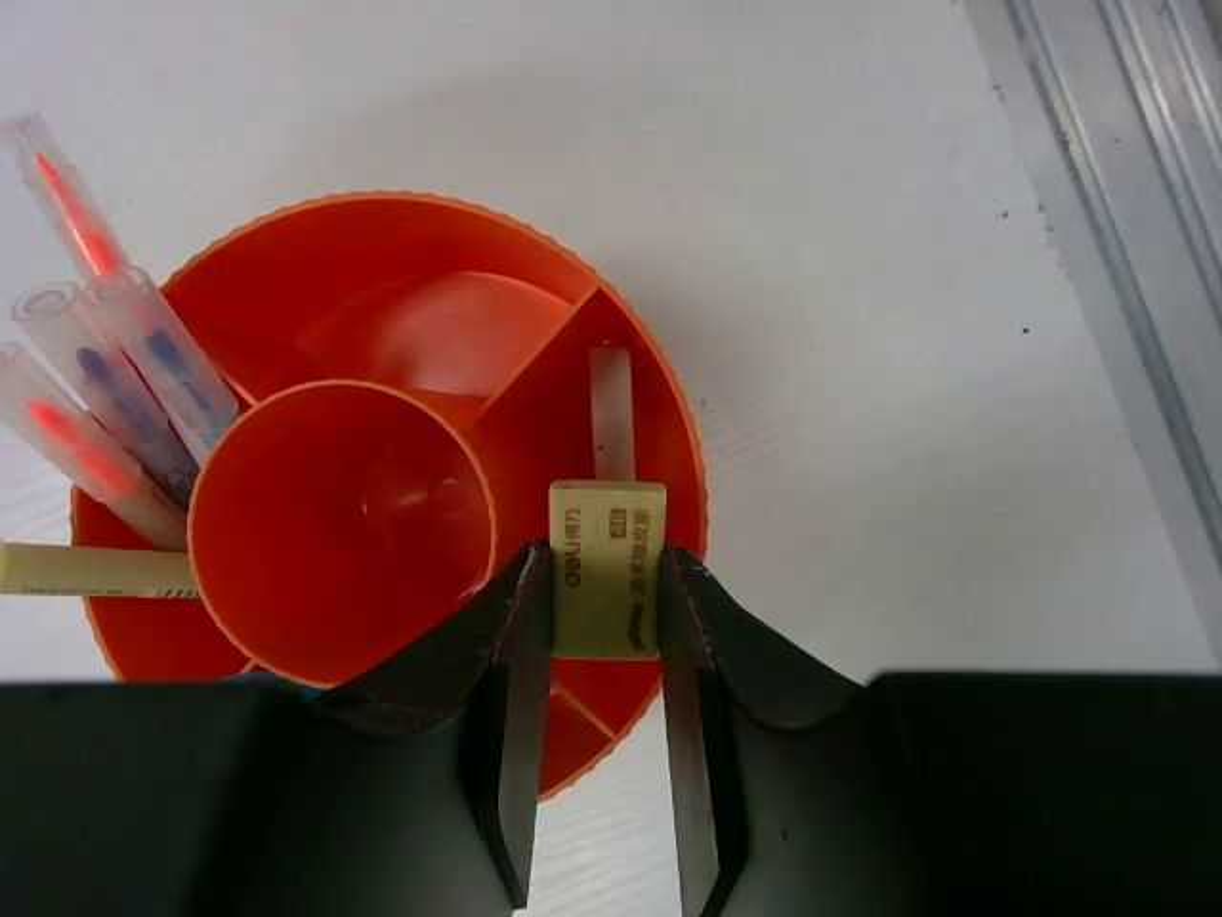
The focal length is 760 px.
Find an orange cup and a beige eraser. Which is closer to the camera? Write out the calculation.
Orange cup: at (346, 530), depth ≈ 20.9 cm
Beige eraser: at (608, 524), depth ≈ 14.3 cm
Compare the depths: 14.3 < 20.9
Answer: beige eraser
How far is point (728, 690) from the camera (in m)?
0.075
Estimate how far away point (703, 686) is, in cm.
7.8
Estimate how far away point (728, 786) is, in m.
0.059
